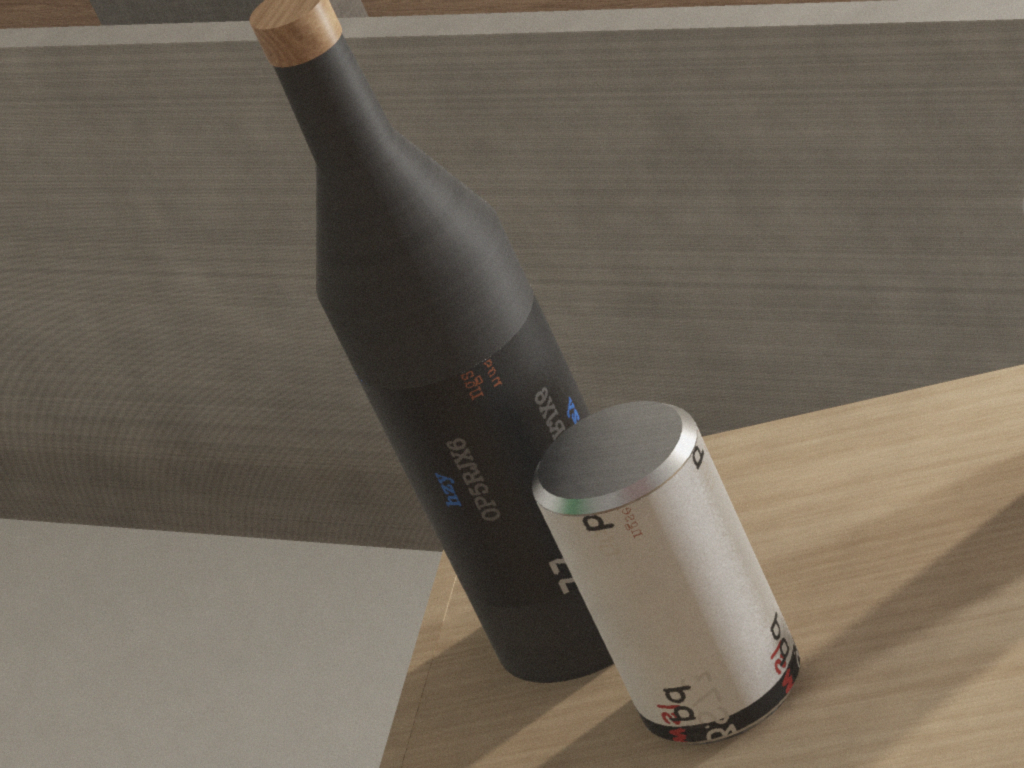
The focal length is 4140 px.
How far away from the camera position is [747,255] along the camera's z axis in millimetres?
2223

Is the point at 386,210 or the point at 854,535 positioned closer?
the point at 386,210

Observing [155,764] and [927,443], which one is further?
[155,764]

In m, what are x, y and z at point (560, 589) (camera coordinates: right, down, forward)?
(0.019, 0.081, 1.626)

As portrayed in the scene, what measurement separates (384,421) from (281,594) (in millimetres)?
863

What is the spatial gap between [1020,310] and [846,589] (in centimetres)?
54.1

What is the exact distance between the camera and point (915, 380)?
221.6 centimetres

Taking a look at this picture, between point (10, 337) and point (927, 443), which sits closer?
point (927, 443)

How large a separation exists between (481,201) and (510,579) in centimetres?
15.3

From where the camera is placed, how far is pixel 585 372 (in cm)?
236.1

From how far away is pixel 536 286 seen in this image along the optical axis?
2.335 metres

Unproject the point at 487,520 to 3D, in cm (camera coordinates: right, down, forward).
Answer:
(-1.0, 5.3, 160.9)

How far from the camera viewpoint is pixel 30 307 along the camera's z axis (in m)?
2.616

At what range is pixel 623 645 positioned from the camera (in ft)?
5.117

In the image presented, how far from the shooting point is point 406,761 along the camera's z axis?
164.8cm

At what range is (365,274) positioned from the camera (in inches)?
61.32

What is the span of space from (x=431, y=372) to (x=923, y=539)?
8.40 inches
